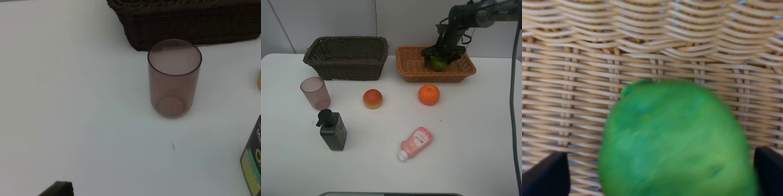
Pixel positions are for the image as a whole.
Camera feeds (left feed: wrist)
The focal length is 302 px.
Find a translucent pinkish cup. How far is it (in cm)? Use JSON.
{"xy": [175, 76], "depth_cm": 35.3}
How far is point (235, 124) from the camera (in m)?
0.425
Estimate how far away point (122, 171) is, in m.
0.378
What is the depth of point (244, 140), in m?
0.410
